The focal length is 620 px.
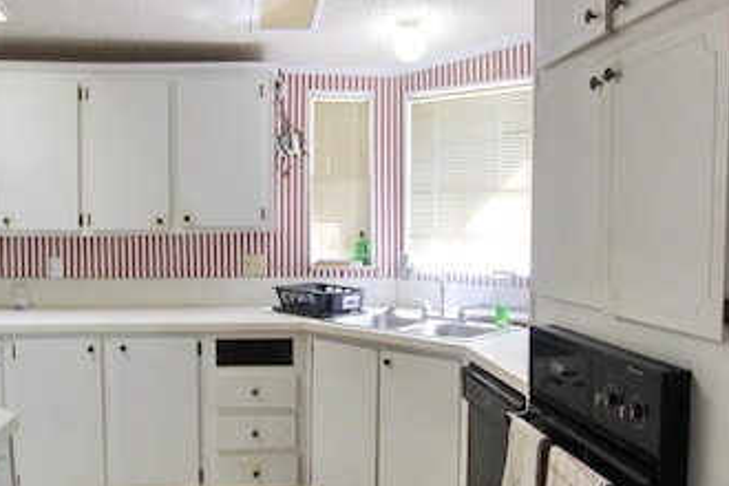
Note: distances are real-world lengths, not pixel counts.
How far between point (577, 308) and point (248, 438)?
202cm

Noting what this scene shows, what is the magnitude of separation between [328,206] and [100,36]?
1563 millimetres

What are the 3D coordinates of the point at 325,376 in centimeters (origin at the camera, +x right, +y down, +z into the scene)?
(-20, 65, 300)

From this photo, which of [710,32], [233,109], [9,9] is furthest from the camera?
[233,109]

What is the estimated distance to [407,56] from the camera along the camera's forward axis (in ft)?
9.66

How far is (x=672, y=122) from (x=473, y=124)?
2.23m

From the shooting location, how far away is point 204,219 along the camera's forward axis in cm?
333

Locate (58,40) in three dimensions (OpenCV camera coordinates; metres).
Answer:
(-1.64, -1.08, 3.23)

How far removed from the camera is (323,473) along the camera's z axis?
3.03 m

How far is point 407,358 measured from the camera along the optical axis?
8.88ft

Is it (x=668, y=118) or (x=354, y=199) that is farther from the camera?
(x=354, y=199)

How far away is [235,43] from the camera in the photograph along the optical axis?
3.29 metres

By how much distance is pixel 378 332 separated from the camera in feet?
9.16

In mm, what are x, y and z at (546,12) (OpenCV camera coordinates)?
(496, -637, 1762)

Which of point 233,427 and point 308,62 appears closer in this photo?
point 233,427

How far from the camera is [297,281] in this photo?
3.73 metres

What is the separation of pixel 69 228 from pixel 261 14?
153cm

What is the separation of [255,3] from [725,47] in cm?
204

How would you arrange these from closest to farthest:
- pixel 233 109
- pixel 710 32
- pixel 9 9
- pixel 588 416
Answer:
1. pixel 710 32
2. pixel 588 416
3. pixel 9 9
4. pixel 233 109

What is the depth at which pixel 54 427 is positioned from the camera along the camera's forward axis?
2949mm

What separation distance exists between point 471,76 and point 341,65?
785mm

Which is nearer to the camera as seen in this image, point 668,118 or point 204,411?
point 668,118

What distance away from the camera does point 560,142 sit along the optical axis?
67.4 inches
